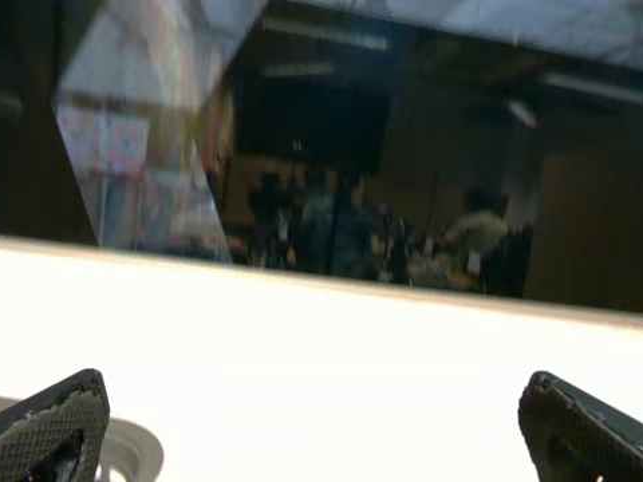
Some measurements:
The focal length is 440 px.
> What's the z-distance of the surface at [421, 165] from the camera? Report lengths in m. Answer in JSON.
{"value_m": 0.704}
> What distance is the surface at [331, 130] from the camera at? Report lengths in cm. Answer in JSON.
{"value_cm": 68.1}
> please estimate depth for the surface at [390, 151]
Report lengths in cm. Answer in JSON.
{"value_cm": 69.6}
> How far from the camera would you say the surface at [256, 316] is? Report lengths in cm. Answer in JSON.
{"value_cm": 62.6}
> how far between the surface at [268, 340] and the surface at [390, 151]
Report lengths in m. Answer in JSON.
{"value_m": 0.348}
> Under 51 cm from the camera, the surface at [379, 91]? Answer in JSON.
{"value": false}
